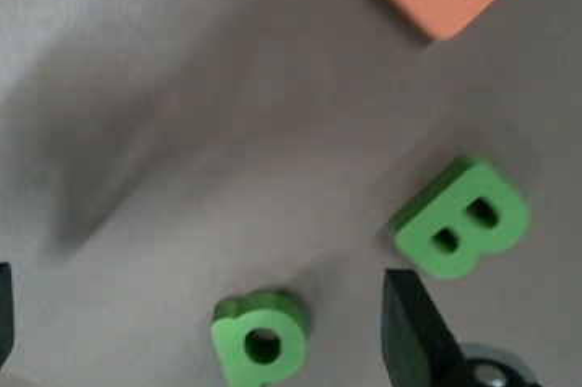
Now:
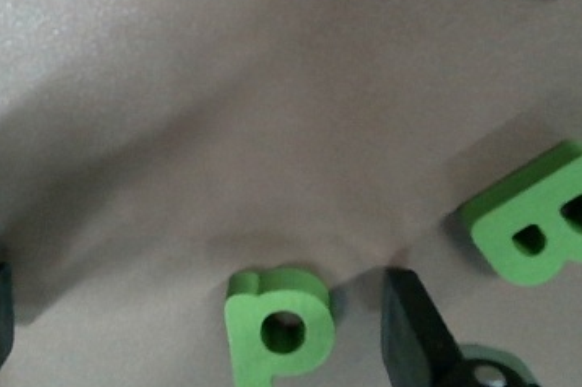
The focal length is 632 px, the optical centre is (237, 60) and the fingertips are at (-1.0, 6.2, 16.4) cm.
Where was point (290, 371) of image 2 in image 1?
[274, 378]
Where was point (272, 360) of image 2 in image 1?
[258, 370]
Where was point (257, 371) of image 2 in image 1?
[248, 381]
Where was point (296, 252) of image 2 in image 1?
[264, 277]
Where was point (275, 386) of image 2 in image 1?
out of view
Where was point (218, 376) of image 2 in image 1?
[216, 385]
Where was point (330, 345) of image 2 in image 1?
[303, 353]
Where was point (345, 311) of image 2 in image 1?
[313, 321]
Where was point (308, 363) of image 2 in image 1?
[287, 370]
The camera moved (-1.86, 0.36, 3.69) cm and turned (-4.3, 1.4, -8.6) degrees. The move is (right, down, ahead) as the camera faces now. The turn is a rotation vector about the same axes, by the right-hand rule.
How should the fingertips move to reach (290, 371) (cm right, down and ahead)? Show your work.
In image 1: (274, 378)
Lens distortion: small
With the camera's turn undone = (274, 378) rotated by (4.3, -1.4, 8.6) degrees = (215, 321)
Disparity in x = 215 - 290 = -75 px
Pixels from centre = 215 - 237 = -22 px
Depth = (focal length * move right - pixels from centre * move ahead) / disparity = (632 * (-1.86) - (-22) * 3.69) / (-75) = (-1175.52 - (-81.18)) / (-75) = -1094.34 / (-75) = 14.6 cm
Right of the camera = (x - centre x) * depth / focal length = (290 - 237) * 14.6 / 632 = 1.2 cm
Down from the camera = (y - centre y) * depth / focal length = (371 - 60) * 14.6 / 632 = 7.2 cm
Offset = (right, down, depth) - fingertips = (1.2, 7.2, 14.6) - (-1.0, 6.2, 16.4) = (2.2, 1.0, -1.8) cm
Between the fingers? maybe
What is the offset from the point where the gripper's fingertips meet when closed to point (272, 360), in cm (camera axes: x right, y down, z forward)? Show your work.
In image 1: (258, 370)
Lens distortion: small
With the camera's turn undone = (258, 370) rotated by (4.3, -1.4, 8.6) degrees = (201, 312)
Disparity in x = 201 - 272 = -71 px
Pixels from centre = 201 - 237 = -36 px
Depth = (focal length * move right - pixels from centre * move ahead) / disparity = (632 * (-1.86) - (-36) * 3.69) / (-71) = (-1175.52 - (-132.84)) / (-71) = -1042.68 / (-71) = 14.7 cm
Right of the camera = (x - centre x) * depth / focal length = (272 - 237) * 14.7 / 632 = 0.8 cm
Down from the camera = (y - centre y) * depth / focal length = (360 - 60) * 14.7 / 632 = 7.0 cm
Offset = (right, down, depth) - fingertips = (0.8, 7.0, 14.7) - (-1.0, 6.2, 16.4) = (1.8, 0.8, -1.7) cm
Between the fingers? yes
